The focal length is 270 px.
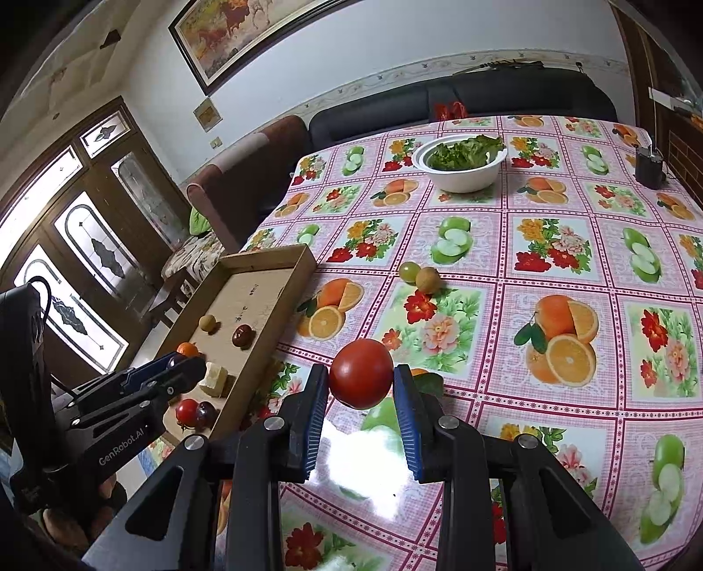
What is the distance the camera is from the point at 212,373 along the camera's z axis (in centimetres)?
26.4

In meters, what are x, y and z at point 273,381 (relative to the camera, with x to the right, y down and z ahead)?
(-0.090, 0.084, 0.267)

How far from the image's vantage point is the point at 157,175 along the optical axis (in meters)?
2.315

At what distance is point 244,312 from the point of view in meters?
0.361

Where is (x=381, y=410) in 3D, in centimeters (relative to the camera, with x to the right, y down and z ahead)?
(1.8, 8.8, 20.6)

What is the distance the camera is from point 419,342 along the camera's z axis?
236mm

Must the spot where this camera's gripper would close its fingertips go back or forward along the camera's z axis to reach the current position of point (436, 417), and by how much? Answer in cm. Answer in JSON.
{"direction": "back", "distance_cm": 5.1}

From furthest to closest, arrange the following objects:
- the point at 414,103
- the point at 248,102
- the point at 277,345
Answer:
the point at 248,102
the point at 414,103
the point at 277,345

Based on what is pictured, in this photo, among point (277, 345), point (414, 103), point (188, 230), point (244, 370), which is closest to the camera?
point (244, 370)

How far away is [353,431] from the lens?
7.97 inches

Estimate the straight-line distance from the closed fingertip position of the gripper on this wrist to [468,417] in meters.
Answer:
0.103

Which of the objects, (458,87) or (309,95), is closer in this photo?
(458,87)

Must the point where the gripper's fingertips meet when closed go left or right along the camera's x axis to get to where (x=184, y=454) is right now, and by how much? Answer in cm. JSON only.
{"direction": "left", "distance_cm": 4.9}

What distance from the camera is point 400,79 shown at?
1216 millimetres

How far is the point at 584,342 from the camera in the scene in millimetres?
165

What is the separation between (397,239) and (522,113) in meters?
1.272

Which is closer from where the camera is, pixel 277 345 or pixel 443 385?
pixel 443 385

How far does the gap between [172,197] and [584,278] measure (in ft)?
12.136

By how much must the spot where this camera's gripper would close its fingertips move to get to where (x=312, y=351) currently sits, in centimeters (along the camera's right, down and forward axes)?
(-4.9, 1.4, 14.6)

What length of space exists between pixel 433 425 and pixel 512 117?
59.6cm

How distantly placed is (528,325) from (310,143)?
180.8cm

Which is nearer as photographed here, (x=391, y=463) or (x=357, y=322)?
(x=391, y=463)

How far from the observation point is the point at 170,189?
252.8 cm

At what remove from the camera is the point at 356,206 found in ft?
1.462

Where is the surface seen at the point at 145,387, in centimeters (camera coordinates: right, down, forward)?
(-13.0, 5.2, 12.1)

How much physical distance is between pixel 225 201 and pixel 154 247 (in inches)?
80.79

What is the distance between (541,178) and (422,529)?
1.510 ft
